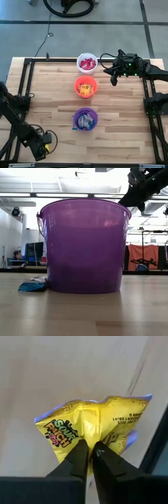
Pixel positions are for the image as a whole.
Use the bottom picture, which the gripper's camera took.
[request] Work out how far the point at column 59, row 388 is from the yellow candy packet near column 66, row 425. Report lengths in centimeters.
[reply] That's roughly 3.3 cm.
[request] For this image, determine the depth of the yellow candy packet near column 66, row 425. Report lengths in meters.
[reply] Its depth is about 0.101 m.
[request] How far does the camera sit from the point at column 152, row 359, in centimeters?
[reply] 13.5 cm or so.
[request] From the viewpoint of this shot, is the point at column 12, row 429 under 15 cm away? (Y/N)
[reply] Y
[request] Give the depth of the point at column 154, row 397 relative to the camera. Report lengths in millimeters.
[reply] I'd estimate 147 mm.
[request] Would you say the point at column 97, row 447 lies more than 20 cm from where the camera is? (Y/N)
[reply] N
